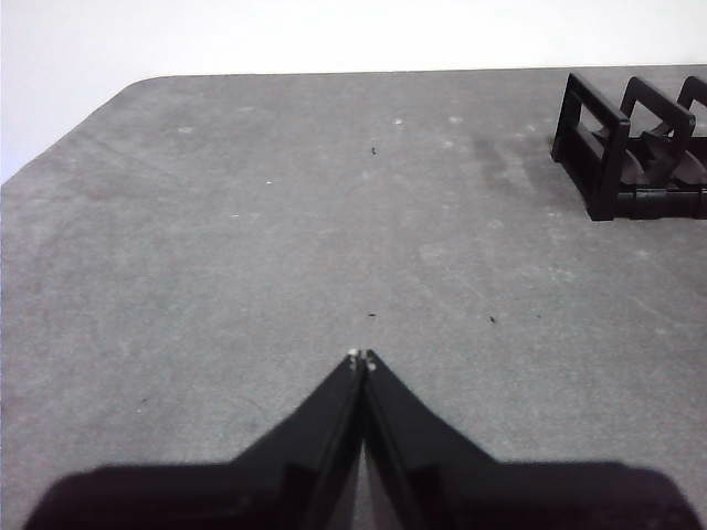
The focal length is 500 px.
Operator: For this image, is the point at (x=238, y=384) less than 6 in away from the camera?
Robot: no
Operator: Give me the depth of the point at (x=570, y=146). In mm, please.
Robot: 445 mm
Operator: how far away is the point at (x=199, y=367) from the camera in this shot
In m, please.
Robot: 0.284 m
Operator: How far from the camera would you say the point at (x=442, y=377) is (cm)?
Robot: 27.2 cm
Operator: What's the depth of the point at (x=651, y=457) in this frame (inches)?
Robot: 9.0 in
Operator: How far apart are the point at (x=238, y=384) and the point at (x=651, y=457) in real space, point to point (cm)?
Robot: 20.5 cm
